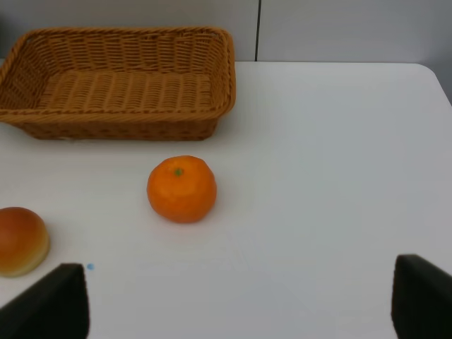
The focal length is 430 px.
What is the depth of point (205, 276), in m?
0.41
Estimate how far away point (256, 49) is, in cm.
63.5
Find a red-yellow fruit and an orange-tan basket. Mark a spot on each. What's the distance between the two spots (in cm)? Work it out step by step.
Red-yellow fruit: pixel (21, 241), depth ≈ 38.7 cm
Orange-tan basket: pixel (116, 81), depth ≈ 60.9 cm
Offset in the image plane ≈ 19.1 cm
Depth offset = 60.9 − 38.7 = 22.2 cm
Total distance = √(offset in the image plane² + depth offset²) = √(19.1² + 22.2²) = 29.3 cm
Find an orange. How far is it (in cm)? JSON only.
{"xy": [181, 189], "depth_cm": 42.9}
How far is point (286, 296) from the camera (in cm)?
40.1
